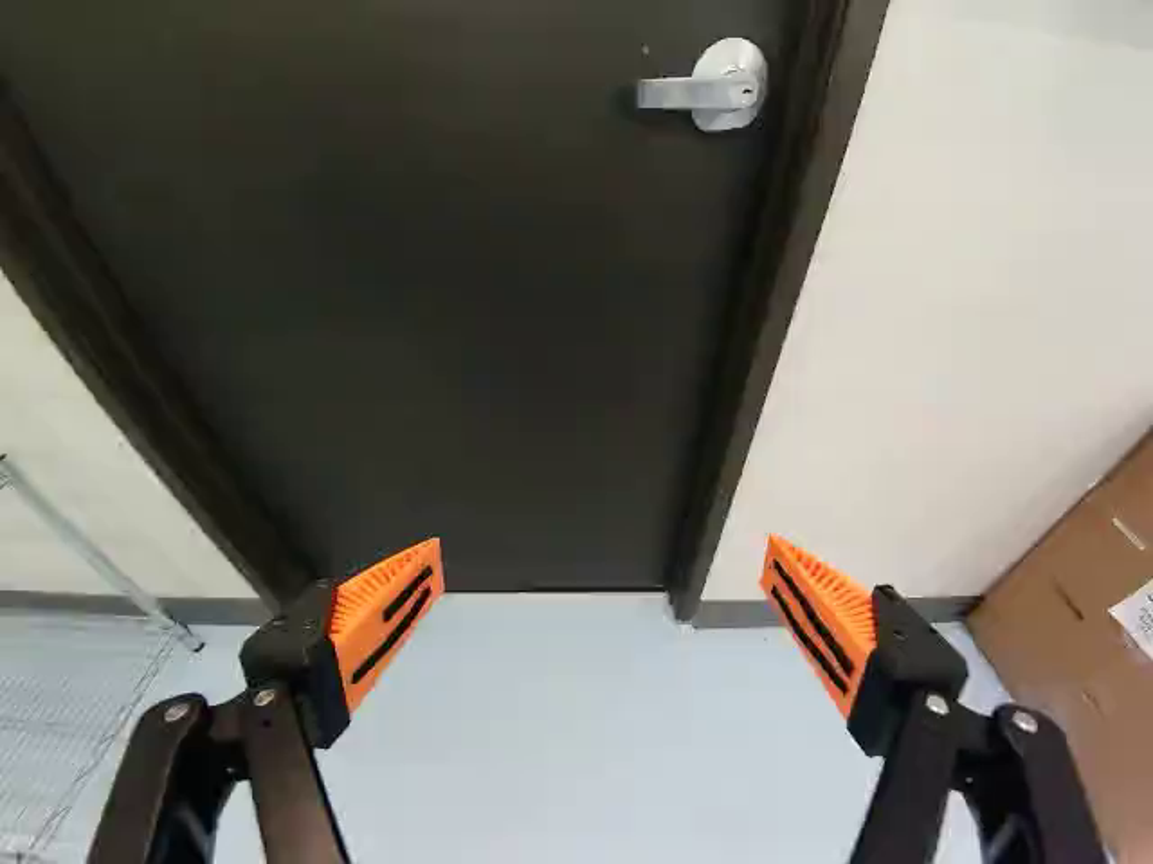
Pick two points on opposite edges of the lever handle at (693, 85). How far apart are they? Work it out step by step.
Real size ≈ 13.7 cm
Edges: (636, 85), (766, 85)
Size in the image = 766 − 636 = 130 px
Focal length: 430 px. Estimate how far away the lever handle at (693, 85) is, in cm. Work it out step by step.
Distance from the camera = focal length × real size / size in the image = 430 × 13.7 / 130 = 45.3 cm
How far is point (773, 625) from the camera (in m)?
1.07
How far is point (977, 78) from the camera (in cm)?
42.1
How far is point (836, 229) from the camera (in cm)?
50.6
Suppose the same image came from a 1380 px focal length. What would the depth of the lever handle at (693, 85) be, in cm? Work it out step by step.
Distance from the camera = focal length × real size / size in the image = 1380 × 13.7 / 130 = 145.4 cm
